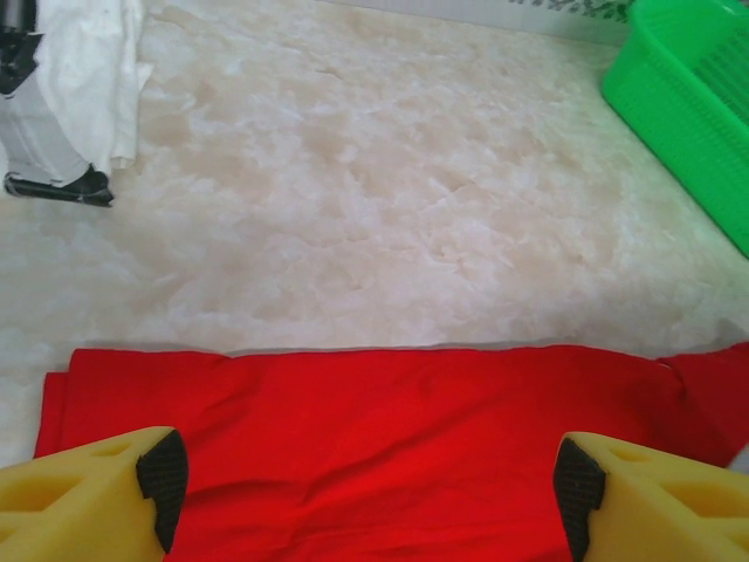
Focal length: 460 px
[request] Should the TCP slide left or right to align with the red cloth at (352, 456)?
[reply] It's left for the red cloth at (352, 456).
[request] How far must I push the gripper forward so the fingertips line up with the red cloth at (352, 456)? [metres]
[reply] 0.150 m in the pointing direction.
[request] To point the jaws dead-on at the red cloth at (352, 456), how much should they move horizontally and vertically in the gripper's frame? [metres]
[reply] Go 0.011 m to the left and 0.158 m down.
